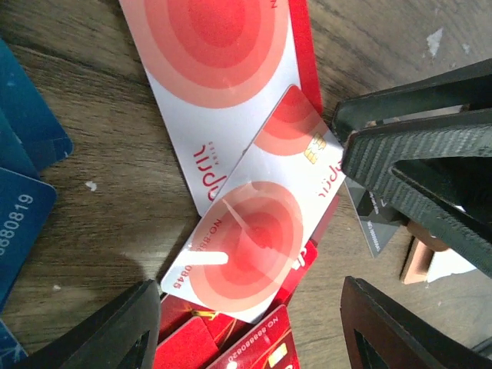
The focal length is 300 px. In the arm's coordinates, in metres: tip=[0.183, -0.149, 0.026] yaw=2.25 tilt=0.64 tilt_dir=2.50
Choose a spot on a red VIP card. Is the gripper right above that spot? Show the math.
Red VIP card: at (190, 347)
Where the gripper would land: (219, 269)
Gap right in the image ~ -0.014 m
Gap up in the image ~ -0.026 m
Image right, in the arm's axes = (cos(yaw), sin(yaw)) = (cos(2.25), sin(2.25)) = (-0.628, 0.778)
Image up, in the arm's axes = (-sin(yaw), cos(yaw)) = (-0.778, -0.628)
Move = gap right * image right + gap up * image up = -0.014 * (-0.628, 0.778) + (-0.026) * (-0.778, -0.628) = (0.029, 0.005) m
Target = tip + move = (0.183, -0.149) + (0.029, 0.005) = (0.212, -0.144) m
Distance to move = sqrt(0.029**2 + 0.005**2) = 0.029 m
Lined up (within 0.02 m)? 0.029 >= 0.02, so no
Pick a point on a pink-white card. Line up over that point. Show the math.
Pink-white card: at (269, 207)
Where the gripper would land: (219, 269)
Gap right in the image ~ 0.024 m
Gap up in the image ~ 0.020 m
Image right, in the arm's axes = (cos(yaw), sin(yaw)) = (cos(2.25), sin(2.25)) = (-0.628, 0.778)
Image up, in the arm's axes = (-sin(yaw), cos(yaw)) = (-0.778, -0.628)
Move = gap right * image right + gap up * image up = 0.024 * (-0.628, 0.778) + 0.020 * (-0.778, -0.628) = (-0.031, 0.006) m
Target = tip + move = (0.183, -0.149) + (-0.031, 0.006) = (0.152, -0.143) m
Distance to move = sqrt((-0.031)**2 + 0.006**2) = 0.032 m
Lined up before the move (within 0.02 m)? 0.032 >= 0.02, so no
